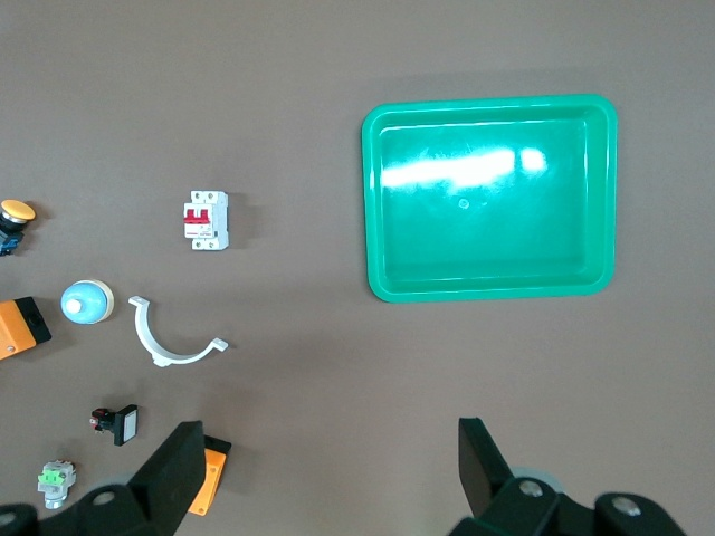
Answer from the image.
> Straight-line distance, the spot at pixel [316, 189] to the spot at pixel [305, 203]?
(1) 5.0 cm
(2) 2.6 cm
(2)
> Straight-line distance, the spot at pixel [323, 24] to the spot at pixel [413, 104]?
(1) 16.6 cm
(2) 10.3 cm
(1)
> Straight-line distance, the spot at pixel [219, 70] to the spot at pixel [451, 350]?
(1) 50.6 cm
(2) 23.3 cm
(1)
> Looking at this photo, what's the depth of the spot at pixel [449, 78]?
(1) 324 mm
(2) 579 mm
(2)
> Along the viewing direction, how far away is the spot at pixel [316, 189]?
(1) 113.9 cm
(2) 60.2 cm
(2)
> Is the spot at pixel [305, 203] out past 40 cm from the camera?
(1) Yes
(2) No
(1)
